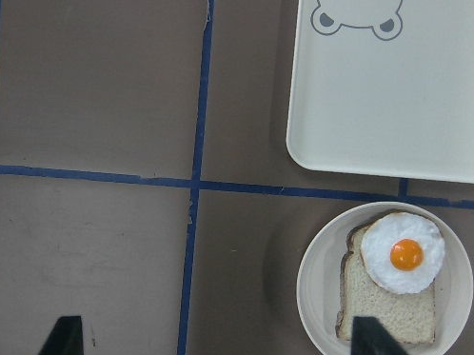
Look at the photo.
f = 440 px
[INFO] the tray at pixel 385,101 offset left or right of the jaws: 8.8 inches right
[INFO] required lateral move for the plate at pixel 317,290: right
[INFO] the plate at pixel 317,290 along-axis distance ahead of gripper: 13.1 inches
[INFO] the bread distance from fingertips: 16.7 inches
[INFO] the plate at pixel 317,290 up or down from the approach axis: down
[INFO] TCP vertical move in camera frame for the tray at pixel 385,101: up
